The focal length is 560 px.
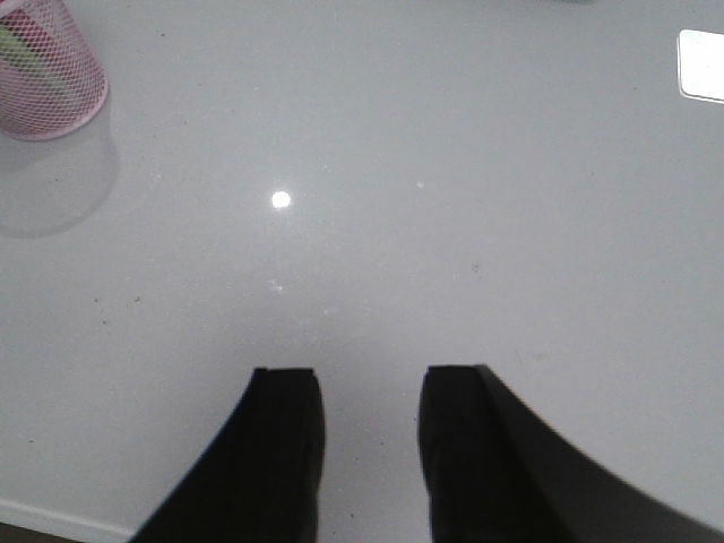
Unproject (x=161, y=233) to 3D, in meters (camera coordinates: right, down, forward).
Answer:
(-0.122, -0.015, 0.347)

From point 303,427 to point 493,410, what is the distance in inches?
1.27

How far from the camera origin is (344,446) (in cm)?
29.0

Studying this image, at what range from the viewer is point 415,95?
396 millimetres

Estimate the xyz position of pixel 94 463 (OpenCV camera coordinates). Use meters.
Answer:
(-0.135, 0.105, 0.287)

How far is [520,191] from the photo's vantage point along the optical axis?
0.360 metres

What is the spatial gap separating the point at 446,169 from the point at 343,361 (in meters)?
0.146

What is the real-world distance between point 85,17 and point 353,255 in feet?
0.952

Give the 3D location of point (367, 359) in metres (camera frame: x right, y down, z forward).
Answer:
(0.005, 0.056, 0.311)

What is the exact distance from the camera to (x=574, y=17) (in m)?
0.430

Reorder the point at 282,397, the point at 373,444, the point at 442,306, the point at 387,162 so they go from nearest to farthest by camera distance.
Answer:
the point at 282,397 → the point at 373,444 → the point at 442,306 → the point at 387,162

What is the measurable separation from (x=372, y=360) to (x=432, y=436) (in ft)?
0.705

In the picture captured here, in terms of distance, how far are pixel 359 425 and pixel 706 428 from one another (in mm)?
182

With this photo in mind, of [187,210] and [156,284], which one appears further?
[187,210]

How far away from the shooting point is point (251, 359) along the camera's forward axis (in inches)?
12.24

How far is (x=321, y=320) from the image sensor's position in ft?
1.052

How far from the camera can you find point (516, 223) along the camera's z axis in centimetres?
34.9

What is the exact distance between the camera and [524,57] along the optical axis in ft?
1.352

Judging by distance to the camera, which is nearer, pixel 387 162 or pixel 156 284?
pixel 156 284

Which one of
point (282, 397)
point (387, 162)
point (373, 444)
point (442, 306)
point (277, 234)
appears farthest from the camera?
point (387, 162)

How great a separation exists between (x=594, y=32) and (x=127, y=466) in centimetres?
42.7

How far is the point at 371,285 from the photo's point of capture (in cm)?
33.1
